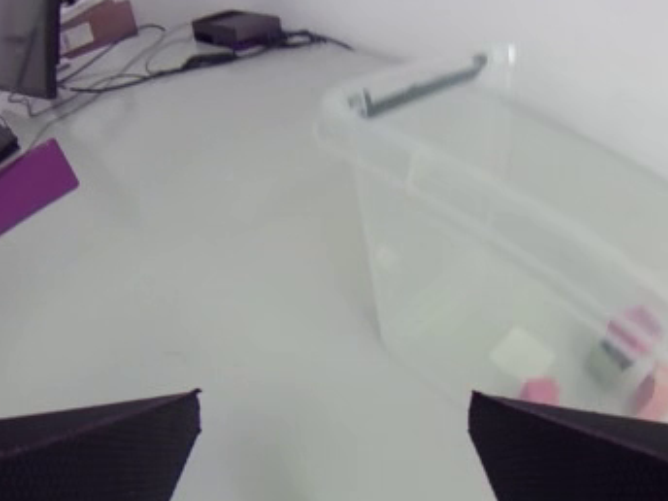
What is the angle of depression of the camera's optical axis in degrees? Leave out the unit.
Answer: 43
